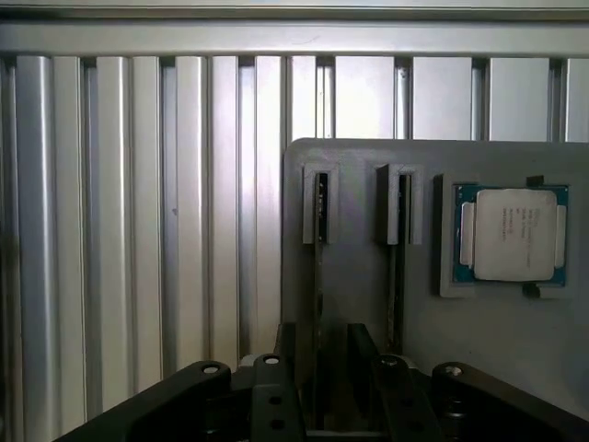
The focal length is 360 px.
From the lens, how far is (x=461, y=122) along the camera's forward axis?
0.185 m

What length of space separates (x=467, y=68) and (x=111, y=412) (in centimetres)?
20.7

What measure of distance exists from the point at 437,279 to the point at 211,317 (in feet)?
0.384

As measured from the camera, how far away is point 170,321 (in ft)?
0.627

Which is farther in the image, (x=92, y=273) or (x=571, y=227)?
(x=92, y=273)

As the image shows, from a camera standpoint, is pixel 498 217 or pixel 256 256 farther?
pixel 256 256

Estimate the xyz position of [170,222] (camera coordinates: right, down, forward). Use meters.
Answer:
(-0.065, -0.002, 0.191)

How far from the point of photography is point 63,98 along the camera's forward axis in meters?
0.185

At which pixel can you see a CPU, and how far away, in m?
(511, 235), 0.164 m

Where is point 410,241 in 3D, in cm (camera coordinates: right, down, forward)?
(5.1, 0.7, 15.6)

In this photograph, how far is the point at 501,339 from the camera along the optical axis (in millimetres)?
179

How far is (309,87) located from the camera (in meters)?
0.185

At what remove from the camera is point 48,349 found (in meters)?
0.188

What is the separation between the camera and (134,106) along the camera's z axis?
0.186 metres

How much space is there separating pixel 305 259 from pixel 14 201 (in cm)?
15.5

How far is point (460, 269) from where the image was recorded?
0.168 meters

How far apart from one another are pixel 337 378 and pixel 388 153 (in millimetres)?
114
